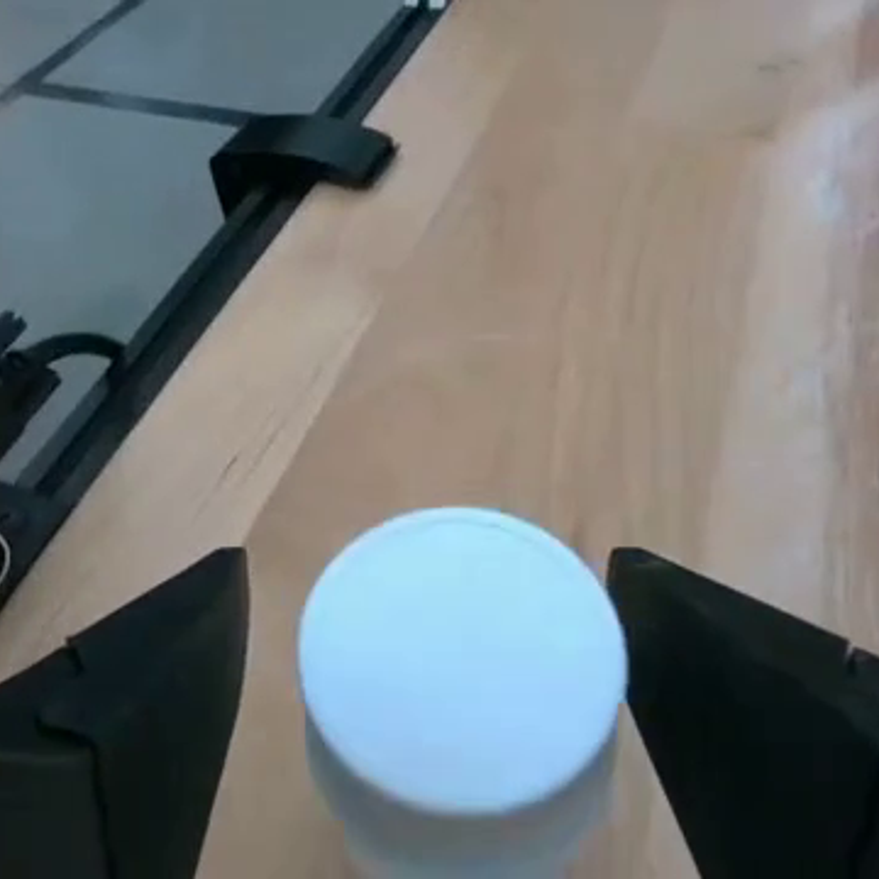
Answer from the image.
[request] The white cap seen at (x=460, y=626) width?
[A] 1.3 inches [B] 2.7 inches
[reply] A
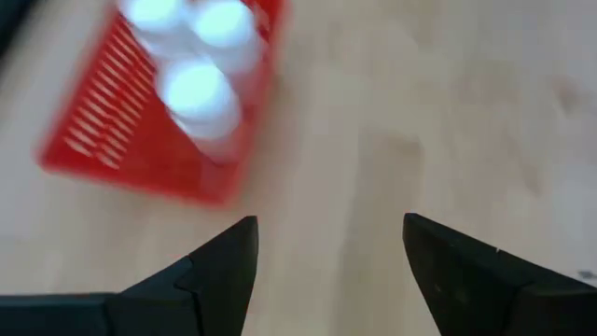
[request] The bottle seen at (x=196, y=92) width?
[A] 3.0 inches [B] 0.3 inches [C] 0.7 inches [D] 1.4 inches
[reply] D
